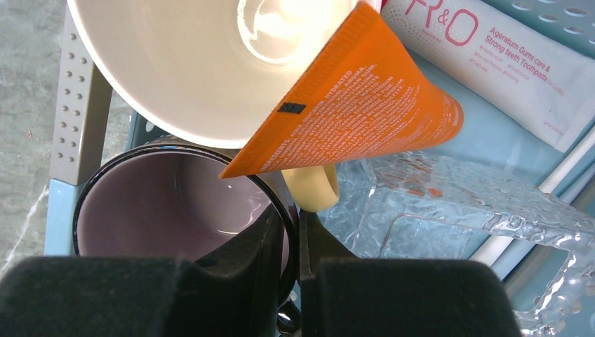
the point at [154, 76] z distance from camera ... 9 cm
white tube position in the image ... [491, 63]
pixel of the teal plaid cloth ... Not visible
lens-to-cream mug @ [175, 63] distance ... 9 cm
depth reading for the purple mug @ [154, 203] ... 15 cm
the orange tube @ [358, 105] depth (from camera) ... 7 cm
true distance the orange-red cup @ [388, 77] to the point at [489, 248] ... Not in this picture
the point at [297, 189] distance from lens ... 10 cm
